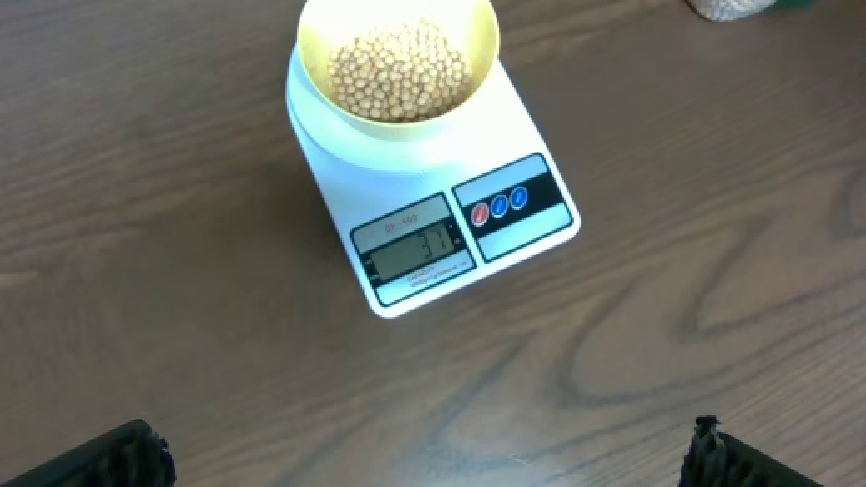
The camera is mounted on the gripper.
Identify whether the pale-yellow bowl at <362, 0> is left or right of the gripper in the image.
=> Left, that's it.
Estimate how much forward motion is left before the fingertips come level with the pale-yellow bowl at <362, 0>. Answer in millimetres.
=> Estimated 311 millimetres.
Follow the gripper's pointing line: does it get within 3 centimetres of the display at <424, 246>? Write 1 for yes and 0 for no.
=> 0
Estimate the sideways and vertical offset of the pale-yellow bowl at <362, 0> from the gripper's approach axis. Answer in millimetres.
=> Move the gripper 43 millimetres left and 75 millimetres up.
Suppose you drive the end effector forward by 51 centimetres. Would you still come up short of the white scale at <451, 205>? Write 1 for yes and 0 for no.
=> 0
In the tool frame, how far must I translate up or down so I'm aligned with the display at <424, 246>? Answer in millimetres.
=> The TCP, moving up or down in the end effector's frame to center on the display at <424, 246>, needs to go 69 millimetres down.
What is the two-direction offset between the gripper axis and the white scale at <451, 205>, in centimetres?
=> The sideways and vertical offset from the gripper's axis to the white scale at <451, 205> is 1.3 centimetres right and 4.7 centimetres down.
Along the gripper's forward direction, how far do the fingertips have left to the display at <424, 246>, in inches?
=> 10.0 inches in the pointing direction.
